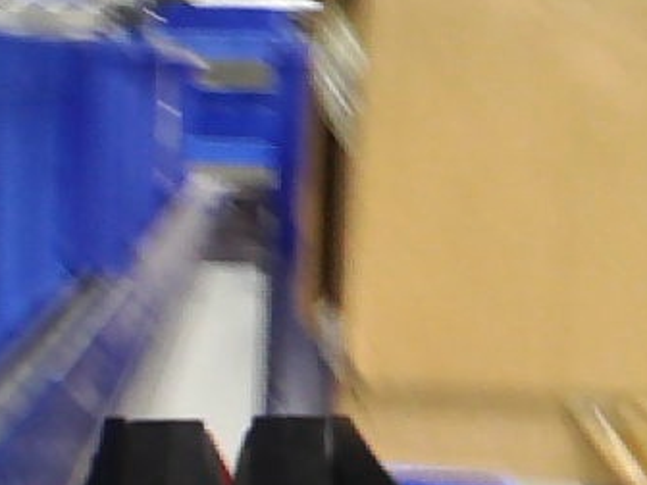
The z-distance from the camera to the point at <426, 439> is 337 millimeters.
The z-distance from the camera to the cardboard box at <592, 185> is 313 millimeters.
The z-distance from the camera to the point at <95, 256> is 637 millimeters.
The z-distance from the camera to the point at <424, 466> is 341 millimeters.
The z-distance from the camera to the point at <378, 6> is 309 millimeters.
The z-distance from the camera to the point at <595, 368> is 322 millimeters.
